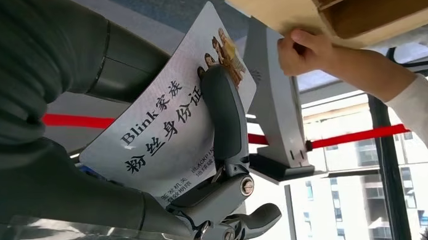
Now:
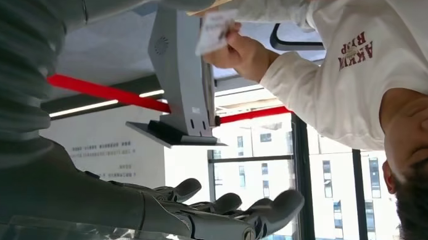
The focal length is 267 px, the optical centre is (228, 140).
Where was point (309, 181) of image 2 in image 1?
[402, 197]
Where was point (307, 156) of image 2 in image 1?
[397, 171]
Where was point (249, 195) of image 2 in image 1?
[331, 214]
